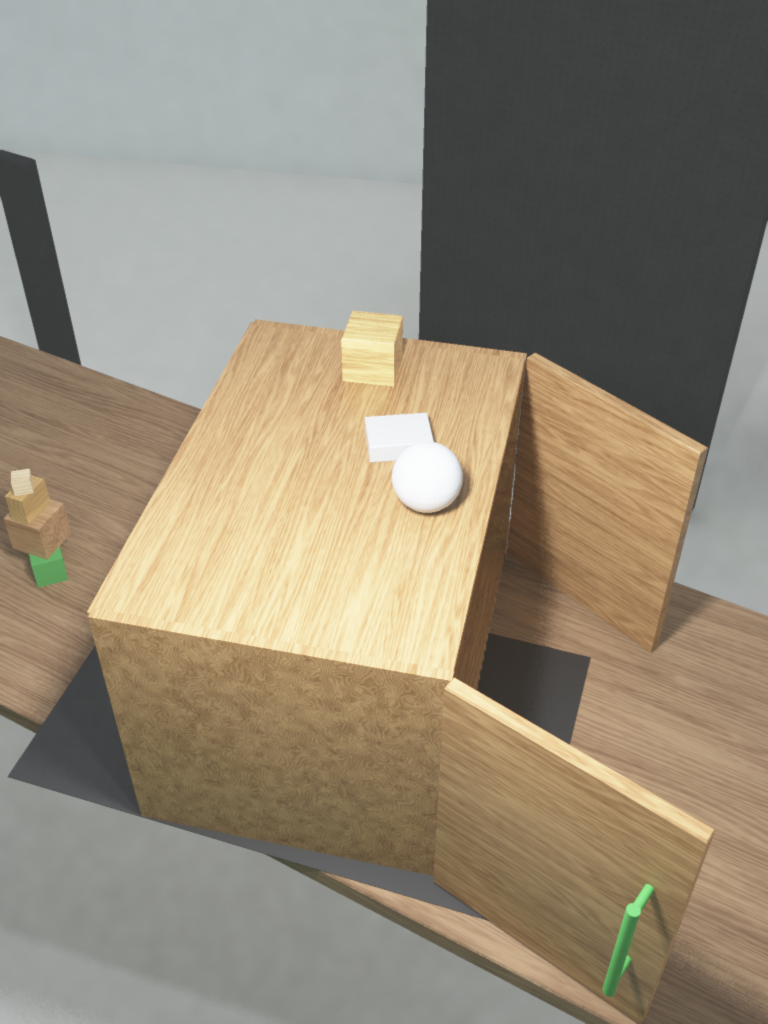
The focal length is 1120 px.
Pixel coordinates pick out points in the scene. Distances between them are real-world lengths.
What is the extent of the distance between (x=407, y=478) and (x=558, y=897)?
1.299ft

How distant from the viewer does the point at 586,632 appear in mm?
1371

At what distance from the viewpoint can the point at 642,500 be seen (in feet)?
4.029

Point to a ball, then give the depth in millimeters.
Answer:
(427, 477), 1021 millimeters

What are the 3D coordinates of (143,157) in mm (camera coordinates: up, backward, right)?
(1335, -4202, -905)

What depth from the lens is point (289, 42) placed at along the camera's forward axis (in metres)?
3.810

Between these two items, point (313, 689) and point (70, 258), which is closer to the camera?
point (313, 689)

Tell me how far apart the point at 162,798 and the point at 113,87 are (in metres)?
3.500

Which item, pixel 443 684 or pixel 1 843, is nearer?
pixel 443 684

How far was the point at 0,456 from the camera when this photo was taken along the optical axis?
63.76 inches

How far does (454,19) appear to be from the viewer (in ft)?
7.396

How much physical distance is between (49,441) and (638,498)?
2.893 ft

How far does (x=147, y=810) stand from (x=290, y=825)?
160mm

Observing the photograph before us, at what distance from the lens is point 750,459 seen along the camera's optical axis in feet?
9.593

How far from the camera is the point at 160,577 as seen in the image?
3.294 feet

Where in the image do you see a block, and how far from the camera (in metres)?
(28, 502), 1.366 metres

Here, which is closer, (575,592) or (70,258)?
(575,592)

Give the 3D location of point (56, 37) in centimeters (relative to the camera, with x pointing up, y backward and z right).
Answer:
(167.8, -394.8, -115.8)

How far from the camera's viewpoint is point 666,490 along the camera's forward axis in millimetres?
1193
